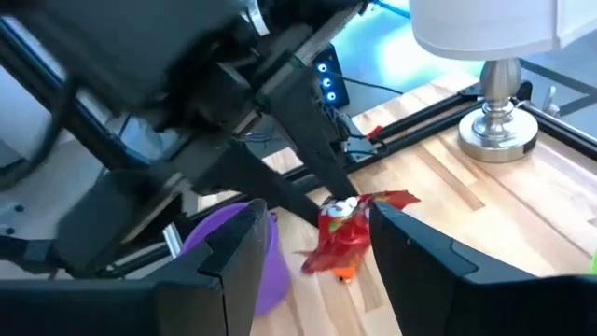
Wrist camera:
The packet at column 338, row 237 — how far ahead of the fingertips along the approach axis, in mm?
17 millimetres
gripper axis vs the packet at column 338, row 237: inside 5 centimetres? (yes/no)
Yes
